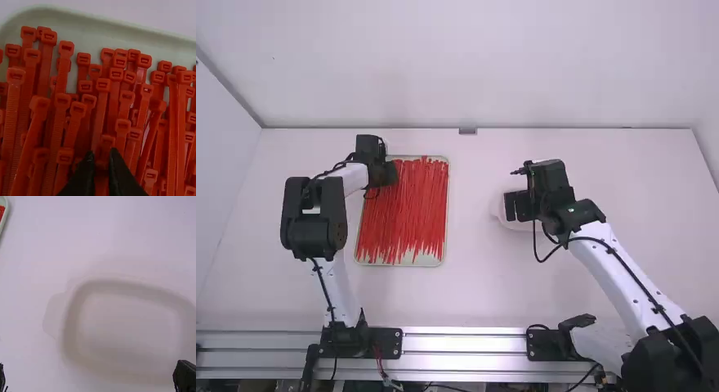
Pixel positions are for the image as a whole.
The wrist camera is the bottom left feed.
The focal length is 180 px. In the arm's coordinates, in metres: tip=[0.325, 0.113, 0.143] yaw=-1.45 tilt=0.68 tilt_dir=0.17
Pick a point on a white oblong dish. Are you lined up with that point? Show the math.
White oblong dish: at (129, 327)
Going straight down, the gripper lands at: (95, 356)
Error right in the picture ≈ 0.052 m
Error up in the picture ≈ 0.042 m
Picture right, in the arm's axes = (cos(yaw), sin(yaw)) = (cos(-1.45), sin(-1.45)) = (0.121, -0.993)
Picture up, in the arm's axes = (-sin(yaw), cos(yaw)) = (0.993, 0.121)
Move = error right × picture right + error up × picture up = 0.052 × (0.121, -0.993) + 0.042 × (0.993, 0.121) = (0.048, -0.047) m
New position = tip + move = (0.325, 0.113) + (0.048, -0.047) = (0.373, 0.066) m
Distance to move = √(0.048² + (-0.047)²) = 0.067 m
Lined up (within 0.02 m)? 0.067 ≥ 0.02, so no
